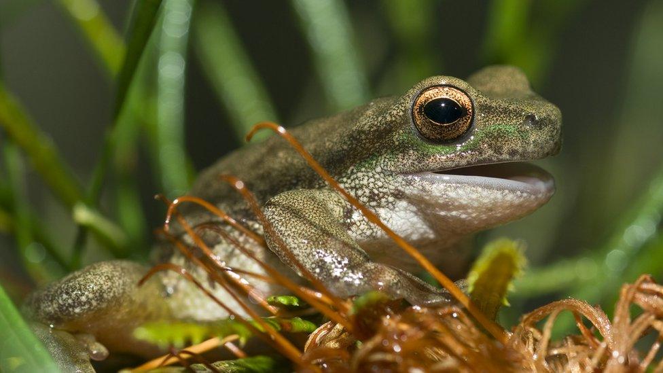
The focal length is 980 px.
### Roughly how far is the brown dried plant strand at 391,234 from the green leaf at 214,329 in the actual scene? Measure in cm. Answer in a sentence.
In the real scene, the brown dried plant strand at 391,234 and the green leaf at 214,329 are separated by 1.2 centimetres, point to point.

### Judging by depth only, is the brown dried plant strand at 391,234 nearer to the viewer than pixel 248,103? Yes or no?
Yes.

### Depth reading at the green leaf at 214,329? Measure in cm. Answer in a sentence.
In camera coordinates, the green leaf at 214,329 has a depth of 5.4 centimetres.

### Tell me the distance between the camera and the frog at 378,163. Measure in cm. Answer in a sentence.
Along the camera's viewing axis, the frog at 378,163 is 6.6 centimetres out.

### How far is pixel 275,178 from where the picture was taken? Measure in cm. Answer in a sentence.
The camera is separated from pixel 275,178 by 7.0 centimetres.

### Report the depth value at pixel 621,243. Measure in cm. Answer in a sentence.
Pixel 621,243 lies at roughly 7.3 centimetres from the camera.

